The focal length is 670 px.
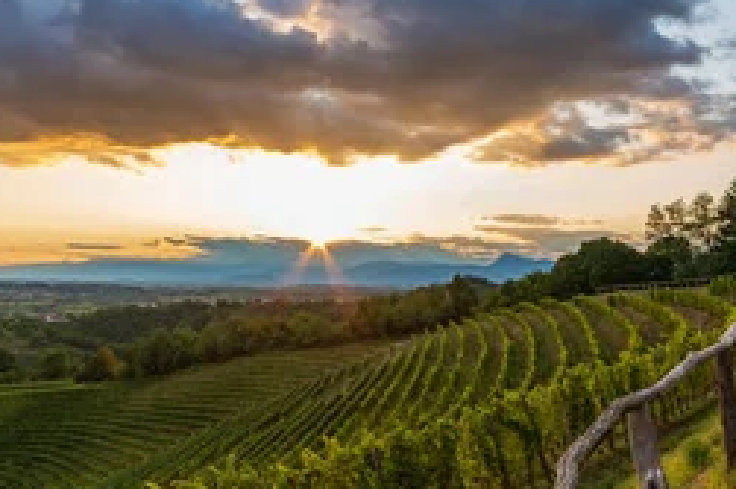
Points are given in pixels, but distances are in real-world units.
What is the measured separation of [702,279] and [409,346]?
32.7m

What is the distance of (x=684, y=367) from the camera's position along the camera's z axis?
7384 millimetres

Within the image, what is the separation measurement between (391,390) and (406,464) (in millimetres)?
29320

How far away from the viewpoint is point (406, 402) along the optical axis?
4485 centimetres

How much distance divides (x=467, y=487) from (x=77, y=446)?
6198cm

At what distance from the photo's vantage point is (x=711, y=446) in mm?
9208

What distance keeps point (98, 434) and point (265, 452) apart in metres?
35.5

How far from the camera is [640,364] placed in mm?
23978

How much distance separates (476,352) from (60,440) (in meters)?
48.8

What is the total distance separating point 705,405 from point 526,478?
6.56 metres

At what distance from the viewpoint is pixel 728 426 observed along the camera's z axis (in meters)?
7.60

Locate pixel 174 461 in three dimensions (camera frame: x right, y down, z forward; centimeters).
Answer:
(-1522, 1715, 5720)

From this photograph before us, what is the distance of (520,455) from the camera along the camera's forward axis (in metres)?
23.3

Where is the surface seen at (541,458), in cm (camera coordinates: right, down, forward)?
(594, 708, 2315)

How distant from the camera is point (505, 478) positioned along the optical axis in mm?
22255

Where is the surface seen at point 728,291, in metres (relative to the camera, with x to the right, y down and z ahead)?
(25.70, 3.20, 46.78)

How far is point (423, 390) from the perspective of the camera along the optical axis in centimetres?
4583

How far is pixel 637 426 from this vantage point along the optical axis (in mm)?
5850
